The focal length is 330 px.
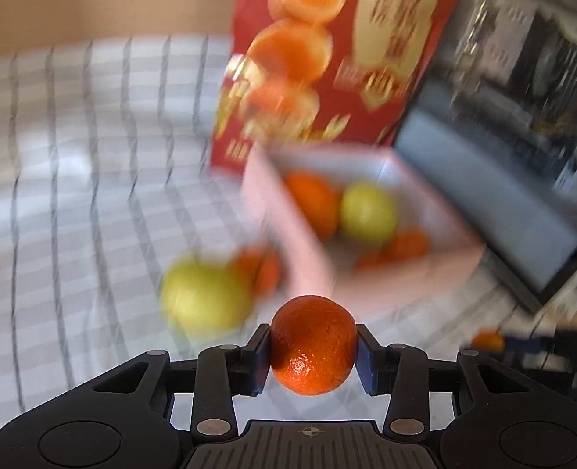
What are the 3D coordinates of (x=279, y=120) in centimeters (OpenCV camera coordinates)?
(-1.2, -13.3, 36.9)

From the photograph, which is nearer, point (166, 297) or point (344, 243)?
point (166, 297)

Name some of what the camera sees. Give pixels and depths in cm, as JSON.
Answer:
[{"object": "small orange", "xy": [313, 345], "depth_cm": 12.2}]

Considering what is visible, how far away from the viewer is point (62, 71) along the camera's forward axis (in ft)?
0.909

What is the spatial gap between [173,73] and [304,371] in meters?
0.378

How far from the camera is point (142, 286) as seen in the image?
263mm

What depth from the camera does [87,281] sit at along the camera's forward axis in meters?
0.251

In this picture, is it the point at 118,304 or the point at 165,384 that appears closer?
the point at 165,384

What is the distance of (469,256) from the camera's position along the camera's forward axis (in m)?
0.297

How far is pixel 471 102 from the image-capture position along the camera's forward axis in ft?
1.396

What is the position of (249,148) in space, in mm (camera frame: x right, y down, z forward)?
(-49, -106, 394)

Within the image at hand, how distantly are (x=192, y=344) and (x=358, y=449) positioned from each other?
0.684ft

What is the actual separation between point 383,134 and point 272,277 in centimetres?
27.3

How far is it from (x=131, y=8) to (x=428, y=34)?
370 mm

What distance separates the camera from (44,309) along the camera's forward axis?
0.713 feet

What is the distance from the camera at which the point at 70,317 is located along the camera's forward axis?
0.221m

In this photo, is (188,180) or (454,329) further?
(188,180)

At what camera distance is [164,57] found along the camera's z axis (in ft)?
1.103
